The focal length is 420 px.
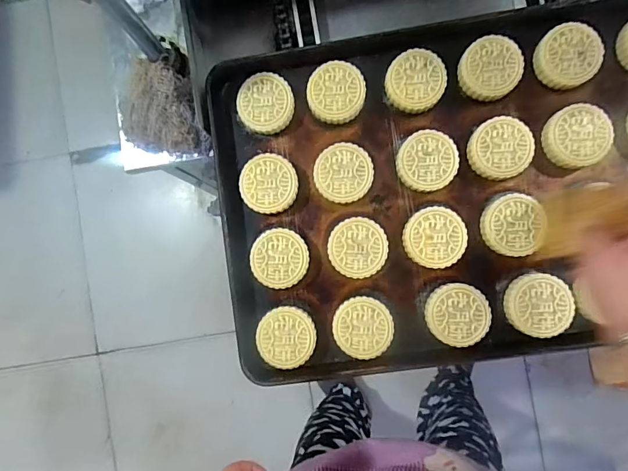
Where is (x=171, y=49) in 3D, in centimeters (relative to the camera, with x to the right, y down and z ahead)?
(-18.9, -24.7, 56.4)

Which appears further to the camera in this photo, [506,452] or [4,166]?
[4,166]

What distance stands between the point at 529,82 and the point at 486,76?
5.7cm

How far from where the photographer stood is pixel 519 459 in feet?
3.854

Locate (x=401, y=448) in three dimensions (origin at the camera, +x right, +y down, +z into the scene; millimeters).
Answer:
(131, 319, 635)

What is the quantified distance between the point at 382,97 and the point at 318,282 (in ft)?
0.804

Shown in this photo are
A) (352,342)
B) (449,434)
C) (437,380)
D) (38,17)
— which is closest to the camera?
(352,342)

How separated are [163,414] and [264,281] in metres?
0.926

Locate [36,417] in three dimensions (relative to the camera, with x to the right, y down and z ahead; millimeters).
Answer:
(-823, 541, 1258)

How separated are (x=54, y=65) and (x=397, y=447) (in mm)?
1367

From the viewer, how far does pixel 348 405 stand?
992 millimetres

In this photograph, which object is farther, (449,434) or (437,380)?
(437,380)

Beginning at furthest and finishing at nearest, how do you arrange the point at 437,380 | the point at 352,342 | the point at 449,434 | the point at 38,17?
the point at 38,17 > the point at 437,380 > the point at 449,434 > the point at 352,342

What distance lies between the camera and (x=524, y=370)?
1.180 metres

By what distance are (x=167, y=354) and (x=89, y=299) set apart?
11.18 inches

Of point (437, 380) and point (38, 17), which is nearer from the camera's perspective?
point (437, 380)

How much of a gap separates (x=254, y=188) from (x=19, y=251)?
46.30 inches

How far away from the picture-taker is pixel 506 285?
1.678 ft

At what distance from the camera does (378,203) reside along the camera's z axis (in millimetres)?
527

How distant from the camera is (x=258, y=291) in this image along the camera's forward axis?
1.725ft

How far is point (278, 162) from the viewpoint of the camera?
51.5 cm

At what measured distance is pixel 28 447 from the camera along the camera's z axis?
1.261 m

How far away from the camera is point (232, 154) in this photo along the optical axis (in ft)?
1.752
